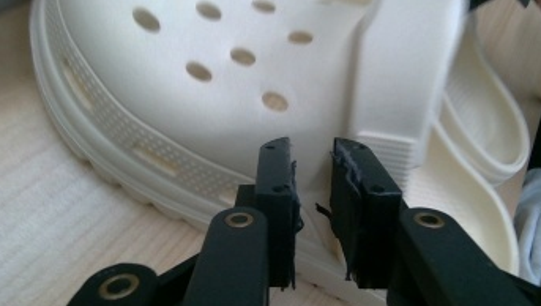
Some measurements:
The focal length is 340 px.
- When you look at this photo, can you tell me which of the two, pixel (149, 226) or pixel (384, 177), is positioned farther away from the camera that took it?
Options: pixel (384, 177) | pixel (149, 226)
- pixel (149, 226)
- When you look at this photo, can you tell me which of the two, pixel (445, 253) or pixel (316, 250), is positioned farther away from the camera that took it?
Options: pixel (316, 250) | pixel (445, 253)
- pixel (316, 250)
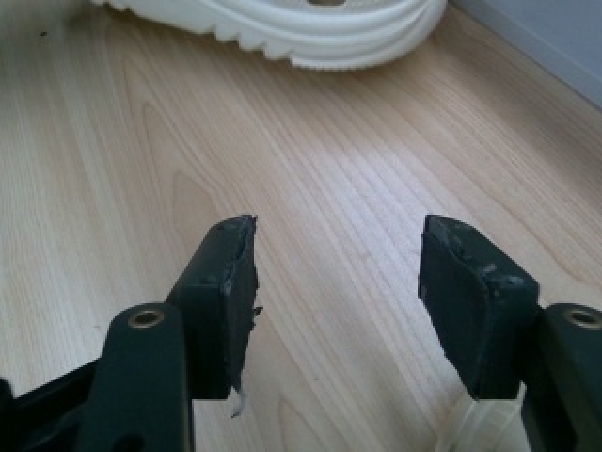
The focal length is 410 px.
- When you look at this photo, can you tell me which of the two, pixel (429, 394) or pixel (147, 61), is positioned farther away from the camera that took it?
Options: pixel (147, 61) | pixel (429, 394)
- pixel (147, 61)
- When you look at this photo, can you tell me which of the two, pixel (89, 153) or pixel (4, 371), is positioned farther away from the camera that took it?
Options: pixel (89, 153) | pixel (4, 371)
- pixel (89, 153)
